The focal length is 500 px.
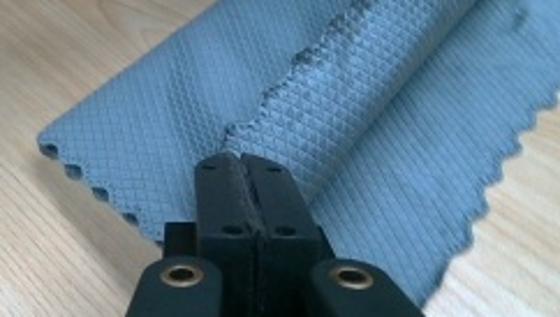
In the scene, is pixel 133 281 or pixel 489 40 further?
pixel 489 40

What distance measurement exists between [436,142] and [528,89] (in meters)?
0.04

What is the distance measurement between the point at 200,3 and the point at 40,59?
0.07 m

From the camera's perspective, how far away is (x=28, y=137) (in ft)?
0.54

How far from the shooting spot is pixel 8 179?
0.502 ft

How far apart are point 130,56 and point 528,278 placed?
5.95 inches

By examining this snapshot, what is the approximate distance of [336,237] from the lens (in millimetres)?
141

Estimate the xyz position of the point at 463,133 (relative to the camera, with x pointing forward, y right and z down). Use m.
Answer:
(0.178, 0.059, -0.008)

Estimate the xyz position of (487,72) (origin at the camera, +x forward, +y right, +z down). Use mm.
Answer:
(197, 73, -30)

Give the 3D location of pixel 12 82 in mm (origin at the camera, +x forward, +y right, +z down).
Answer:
(180, -102, -30)

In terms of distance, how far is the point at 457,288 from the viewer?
0.14m

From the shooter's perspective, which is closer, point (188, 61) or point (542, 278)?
point (542, 278)

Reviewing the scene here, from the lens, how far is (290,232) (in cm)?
8.2

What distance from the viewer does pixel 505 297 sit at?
14.3cm

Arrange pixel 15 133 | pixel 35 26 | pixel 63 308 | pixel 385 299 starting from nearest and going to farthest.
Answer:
pixel 385 299
pixel 63 308
pixel 15 133
pixel 35 26

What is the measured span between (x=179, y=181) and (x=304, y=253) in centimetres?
6.4

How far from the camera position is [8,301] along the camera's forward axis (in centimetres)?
12.8

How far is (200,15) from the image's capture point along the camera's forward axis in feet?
0.64

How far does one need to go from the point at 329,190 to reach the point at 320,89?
0.03 meters

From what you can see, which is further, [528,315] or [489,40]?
[489,40]

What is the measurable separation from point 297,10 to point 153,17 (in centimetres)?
5.9

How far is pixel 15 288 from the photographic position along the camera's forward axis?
131 millimetres

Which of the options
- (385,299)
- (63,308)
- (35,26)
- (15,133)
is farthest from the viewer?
(35,26)
